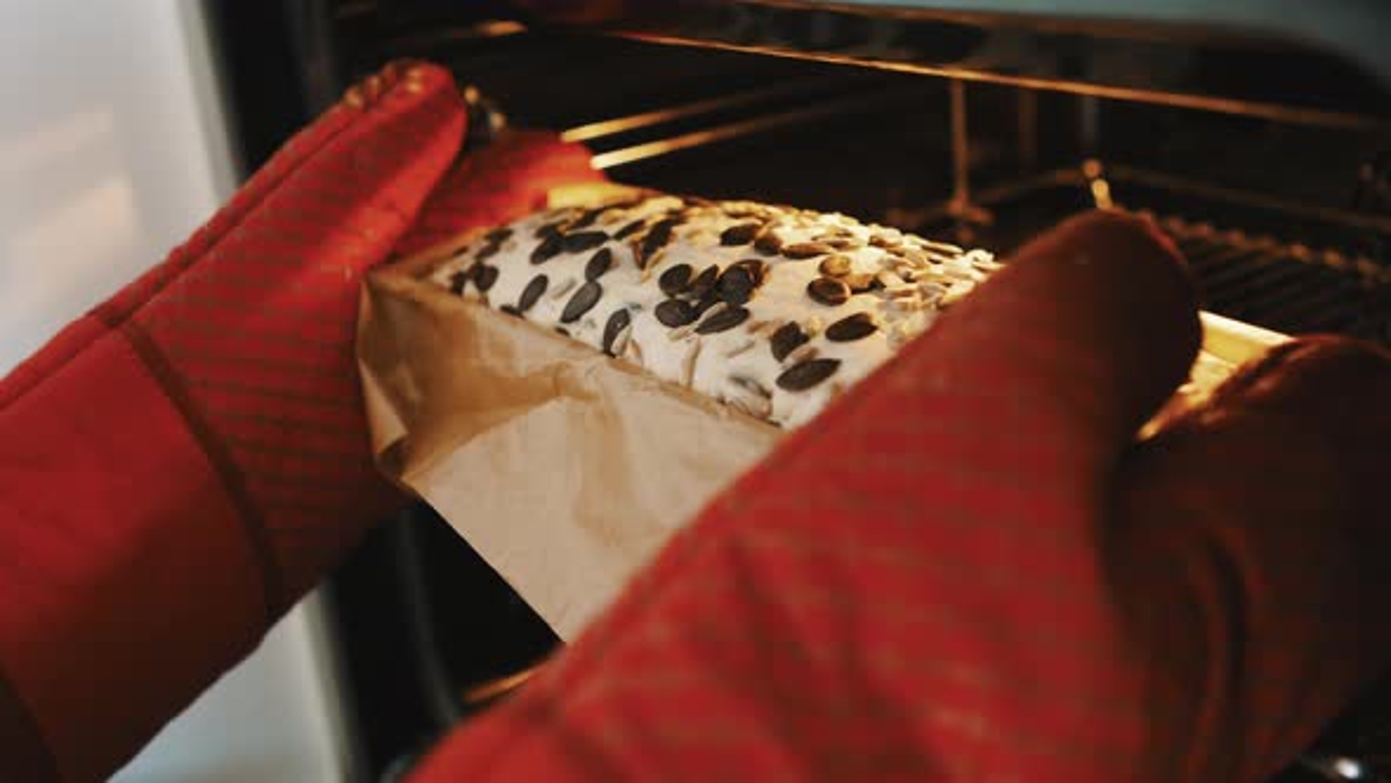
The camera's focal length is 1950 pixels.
<question>Please compare the spot at pixel (1116, 293) and the bread loaf and say which is nearer to the camera. Format: JSON</question>
<answer>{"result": "spot at pixel (1116, 293)"}</answer>
<question>Please compare the spot at pixel (948, 659) and the spot at pixel (170, 553) and say which is nearer to the camera. Format: JSON</question>
<answer>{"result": "spot at pixel (948, 659)"}</answer>
<question>At what distance from the camera does the spot at pixel (1297, 430) appear? Answer in cm. Format: JSON</question>
<answer>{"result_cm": 55.6}</answer>
<question>How far apart, point to point, are the spot at pixel (1297, 430) and the bread loaf at (720, 291)? Answer in cm. Format: JSON</question>
<answer>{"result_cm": 20.6}</answer>
<question>Calculate the distance from the spot at pixel (1116, 293) to the spot at pixel (170, 553). Answer in cm. Format: JSON</question>
<answer>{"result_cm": 36.7}</answer>
